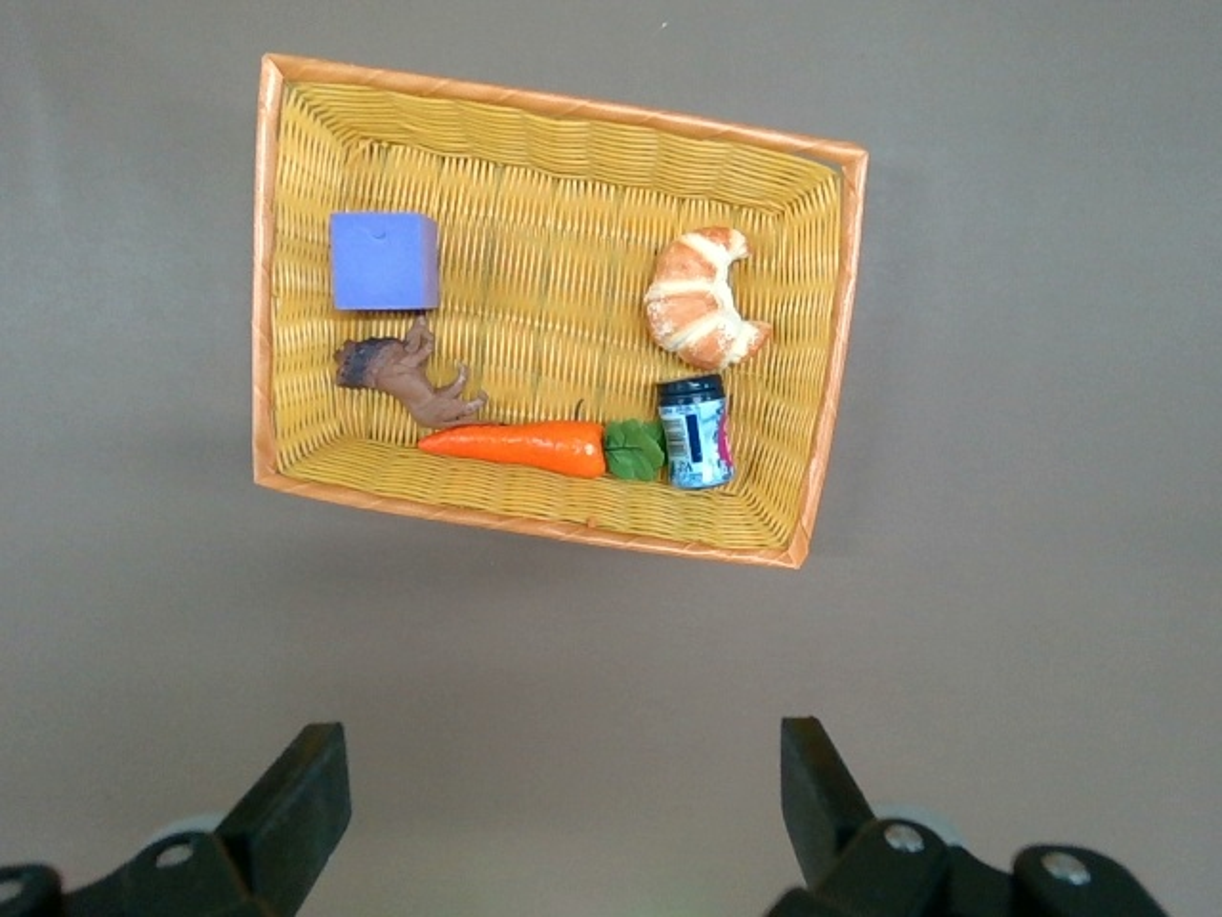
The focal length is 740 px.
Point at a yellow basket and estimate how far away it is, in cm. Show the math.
Pixel: (554, 195)
Edges: (255, 272), (844, 359)
Size in pixels = sqrt((844 - 255)^2 + (359 - 272)^2) = 595 px
Physical size: about 39.1 cm
Distance from the camera = focal length * physical size / size in pixels = 740 * 39.1 / 595 = 48.6 cm
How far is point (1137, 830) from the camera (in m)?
0.621
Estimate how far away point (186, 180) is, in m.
0.536
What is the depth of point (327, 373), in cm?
54.2
